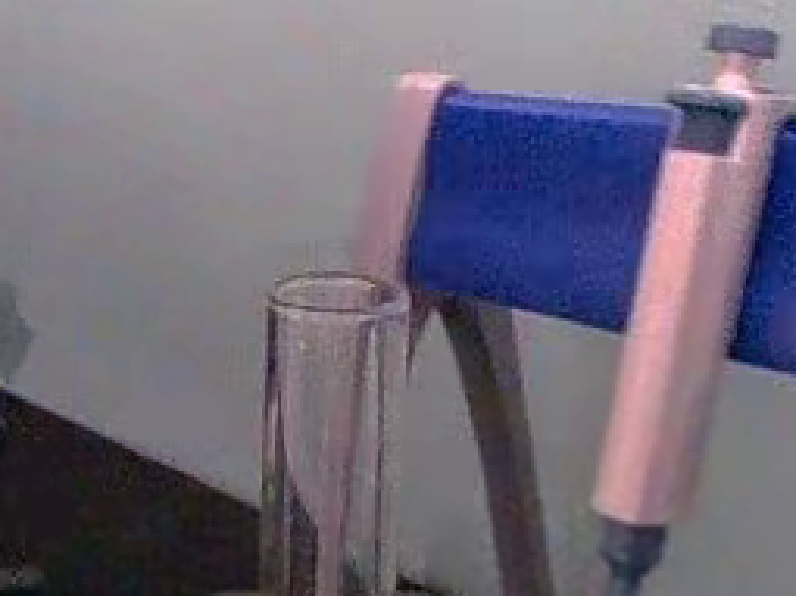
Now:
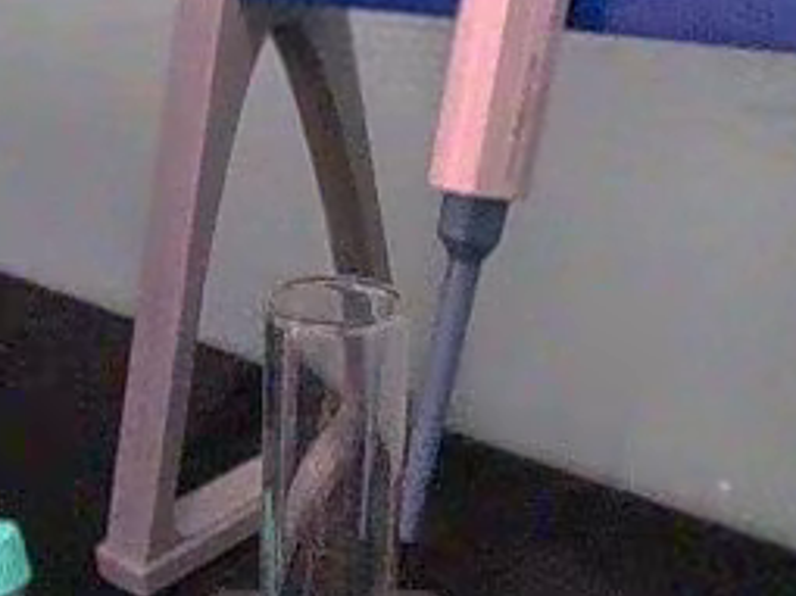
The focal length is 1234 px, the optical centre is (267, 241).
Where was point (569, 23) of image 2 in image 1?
[732, 354]
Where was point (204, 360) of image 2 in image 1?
hidden
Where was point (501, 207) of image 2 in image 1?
[661, 533]
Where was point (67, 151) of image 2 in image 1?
[225, 356]
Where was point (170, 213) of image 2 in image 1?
hidden
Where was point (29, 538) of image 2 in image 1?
out of view
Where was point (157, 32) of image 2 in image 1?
[317, 257]
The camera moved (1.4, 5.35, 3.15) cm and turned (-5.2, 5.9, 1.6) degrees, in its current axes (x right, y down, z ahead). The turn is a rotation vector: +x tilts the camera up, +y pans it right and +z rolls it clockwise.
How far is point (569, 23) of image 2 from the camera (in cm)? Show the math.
Same point in image 1: (732, 354)
Lens distortion: small
With the camera's turn undone = (732, 354) rotated by (5.2, -5.9, -1.6) degrees = (592, 229)
Shift in y = 229 − 23 = 206 px
Pixels from centre = 229 − 241 = -12 px
Depth = (focal length × move down − pixels from centre × move ahead) / shift = (1234 × 5.35 − (-12) × 3.15) / 206 = (6601.9 − (-37.8)) / 206 = 6639.7 / 206 = 32.2 cm
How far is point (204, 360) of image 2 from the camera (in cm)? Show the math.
Same point in image 1: hidden, so can't triangulate
Estimated depth ≈ 62.1 cm
